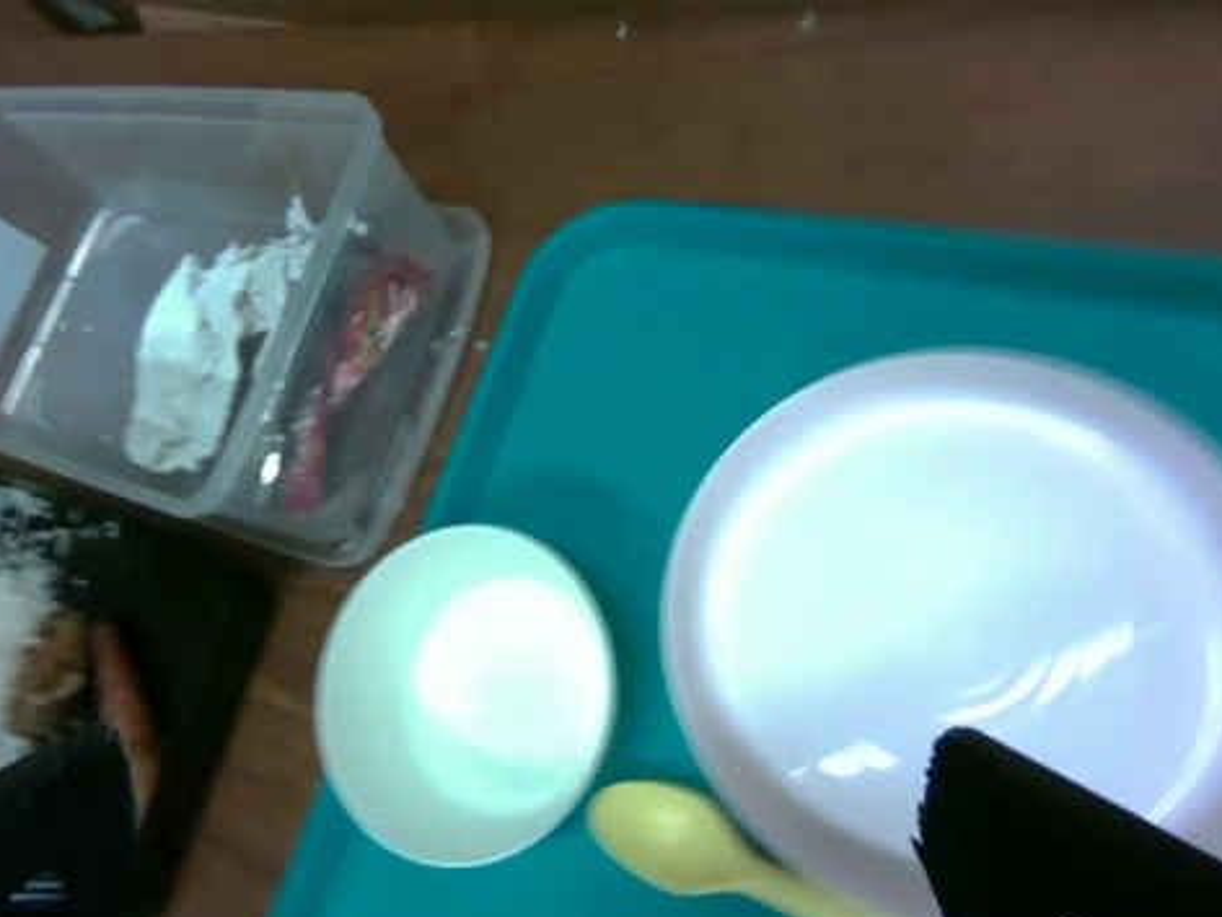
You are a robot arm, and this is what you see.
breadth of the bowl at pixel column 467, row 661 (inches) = 4.4
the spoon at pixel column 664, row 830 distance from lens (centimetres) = 28.9
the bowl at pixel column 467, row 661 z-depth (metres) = 0.342
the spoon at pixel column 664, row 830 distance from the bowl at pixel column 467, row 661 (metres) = 0.100
